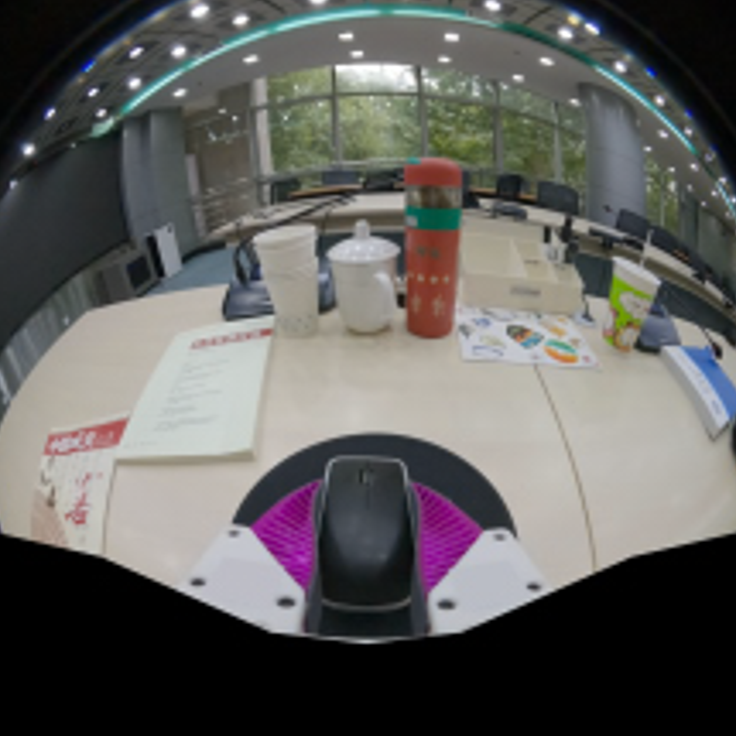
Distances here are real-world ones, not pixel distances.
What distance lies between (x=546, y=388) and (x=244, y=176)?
5385mm

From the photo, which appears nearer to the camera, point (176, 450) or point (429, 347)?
point (176, 450)

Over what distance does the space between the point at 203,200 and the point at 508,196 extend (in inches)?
190.93

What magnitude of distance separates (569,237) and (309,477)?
544 mm

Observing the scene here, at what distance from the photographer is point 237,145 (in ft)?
11.717

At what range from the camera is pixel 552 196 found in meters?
2.160

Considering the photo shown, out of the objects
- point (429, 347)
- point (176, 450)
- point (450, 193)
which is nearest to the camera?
point (176, 450)

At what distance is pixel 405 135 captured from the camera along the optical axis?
365.6cm

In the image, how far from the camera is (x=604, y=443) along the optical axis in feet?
0.741

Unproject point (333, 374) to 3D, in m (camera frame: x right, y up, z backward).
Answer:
(-0.039, -0.008, -0.337)

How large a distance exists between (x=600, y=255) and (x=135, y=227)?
16.706ft

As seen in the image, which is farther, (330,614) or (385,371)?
(385,371)

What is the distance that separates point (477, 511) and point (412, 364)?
0.190 meters

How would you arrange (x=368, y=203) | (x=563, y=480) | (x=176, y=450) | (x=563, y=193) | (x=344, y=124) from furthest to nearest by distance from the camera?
(x=344, y=124), (x=563, y=193), (x=368, y=203), (x=176, y=450), (x=563, y=480)

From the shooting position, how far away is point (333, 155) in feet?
12.904

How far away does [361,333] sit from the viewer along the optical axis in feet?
1.329

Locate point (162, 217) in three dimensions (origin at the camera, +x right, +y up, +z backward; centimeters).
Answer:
(-309.9, 229.5, -326.3)

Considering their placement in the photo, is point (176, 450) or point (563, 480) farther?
point (176, 450)

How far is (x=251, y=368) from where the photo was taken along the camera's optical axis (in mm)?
340

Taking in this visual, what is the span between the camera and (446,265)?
32.7 centimetres

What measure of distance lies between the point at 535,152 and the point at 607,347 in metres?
5.508

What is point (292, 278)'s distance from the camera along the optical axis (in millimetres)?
352

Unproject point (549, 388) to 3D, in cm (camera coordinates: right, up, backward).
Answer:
(20.7, -2.3, -29.7)
